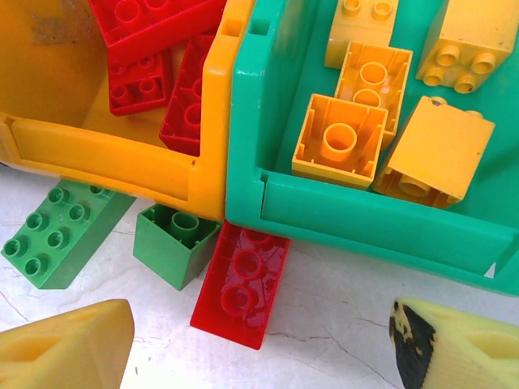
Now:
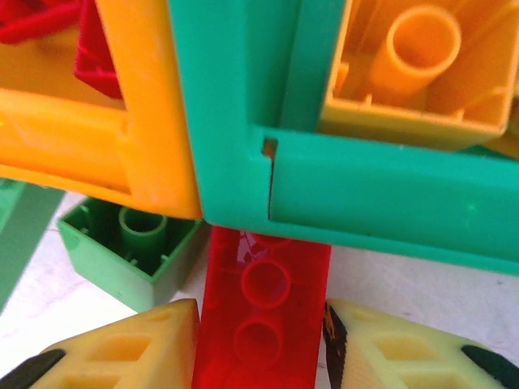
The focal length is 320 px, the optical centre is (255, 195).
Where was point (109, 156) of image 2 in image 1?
[179, 178]
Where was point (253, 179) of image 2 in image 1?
[254, 193]
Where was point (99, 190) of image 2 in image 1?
[167, 197]
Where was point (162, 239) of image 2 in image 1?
[194, 234]
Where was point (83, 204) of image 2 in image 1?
[152, 208]
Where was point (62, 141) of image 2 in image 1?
[156, 168]
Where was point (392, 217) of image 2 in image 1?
[324, 220]
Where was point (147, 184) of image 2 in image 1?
[198, 194]
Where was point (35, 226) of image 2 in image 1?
[107, 226]
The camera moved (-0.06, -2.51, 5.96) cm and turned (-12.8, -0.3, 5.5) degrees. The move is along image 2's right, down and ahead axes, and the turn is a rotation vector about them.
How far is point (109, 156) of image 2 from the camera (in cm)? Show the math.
Same point in image 1: (179, 178)
Lens distortion: small
Without the rotation = (179, 178) rotated by (12.8, 0.3, -5.5) degrees = (173, 112)
Shift in x = 173 − 109 = 64 px
Pixels from centre = 173 − 255 = -82 px
Depth = (focal length × move right − pixels from centre × move ahead) / shift = (320 × (-0.06) − (-82) × 5.96) / 64 = (-19.2 − (-488.72)) / 64 = 469.52 / 64 = 7.3 cm
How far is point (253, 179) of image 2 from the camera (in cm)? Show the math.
Same point in image 1: (254, 193)
Lens distortion: small
Without the rotation = (254, 193) rotated by (12.8, 0.3, -5.5) degrees = (252, 120)
Shift in y = 120 − 179 = -59 px
Pixels from centre = 120 − 195 = -75 px
Depth = (focal length × move down − pixels from centre × move ahead) / shift = (320 × (-2.51) − (-75) × 5.96) / (-59) = (-803.2 − (-447)) / (-59) = -356.2 / (-59) = 6.0 cm
